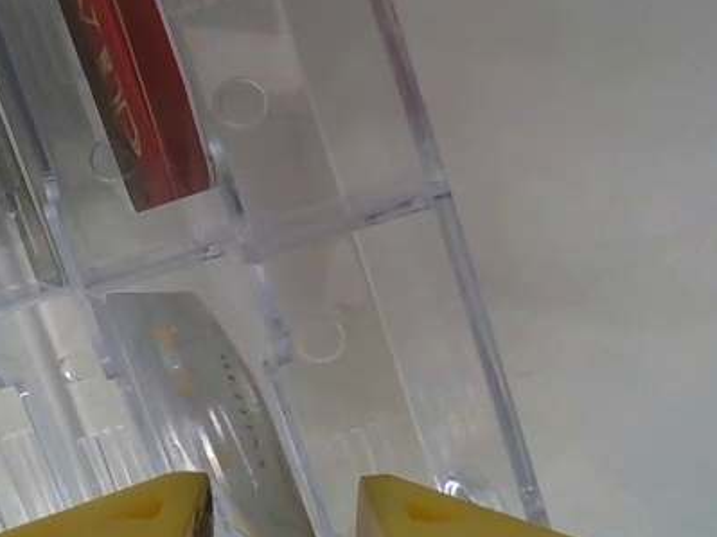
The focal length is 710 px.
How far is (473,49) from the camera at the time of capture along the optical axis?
172 mm

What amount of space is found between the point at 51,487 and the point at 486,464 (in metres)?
0.110

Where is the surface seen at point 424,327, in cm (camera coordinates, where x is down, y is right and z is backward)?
(1.4, 1.6, -17.7)

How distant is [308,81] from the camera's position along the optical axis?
0.163 meters

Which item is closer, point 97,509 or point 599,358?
point 97,509

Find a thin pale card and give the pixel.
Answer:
(243,442)

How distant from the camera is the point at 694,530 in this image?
0.652ft

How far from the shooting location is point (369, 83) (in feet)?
0.552

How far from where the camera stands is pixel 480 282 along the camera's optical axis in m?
0.180

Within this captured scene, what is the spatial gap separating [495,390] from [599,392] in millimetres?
27

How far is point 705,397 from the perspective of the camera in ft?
0.635

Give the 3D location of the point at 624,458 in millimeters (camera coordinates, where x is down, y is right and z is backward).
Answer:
(49, 68, -193)

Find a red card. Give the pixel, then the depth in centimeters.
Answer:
[106,20], 9.9 centimeters

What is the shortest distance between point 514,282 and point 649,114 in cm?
5.3

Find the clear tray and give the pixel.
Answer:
(403, 146)

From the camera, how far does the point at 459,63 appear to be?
171mm

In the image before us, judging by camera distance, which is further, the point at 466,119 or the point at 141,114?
the point at 466,119

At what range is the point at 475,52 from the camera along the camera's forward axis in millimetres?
172

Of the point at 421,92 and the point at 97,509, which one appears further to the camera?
the point at 421,92

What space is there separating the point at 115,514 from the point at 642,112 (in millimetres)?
156
